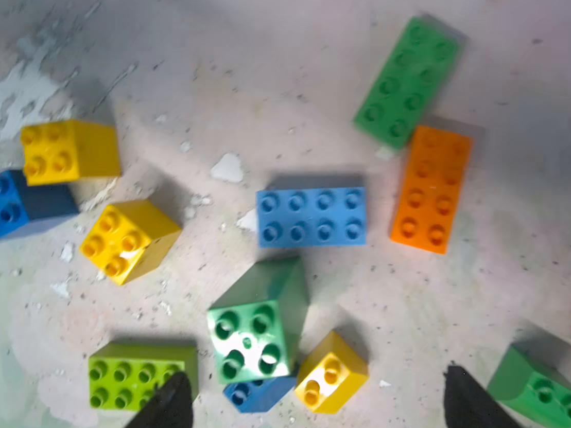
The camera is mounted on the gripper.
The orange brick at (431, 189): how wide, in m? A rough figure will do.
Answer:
about 0.03 metres
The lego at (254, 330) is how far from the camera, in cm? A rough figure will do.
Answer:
about 14 centimetres
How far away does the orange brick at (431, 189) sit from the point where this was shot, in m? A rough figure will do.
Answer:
about 0.20 metres
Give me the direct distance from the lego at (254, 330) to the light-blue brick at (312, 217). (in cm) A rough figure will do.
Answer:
about 7 centimetres
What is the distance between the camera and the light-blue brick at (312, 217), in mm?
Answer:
about 204 millimetres
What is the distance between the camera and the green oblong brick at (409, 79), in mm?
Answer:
about 195 millimetres
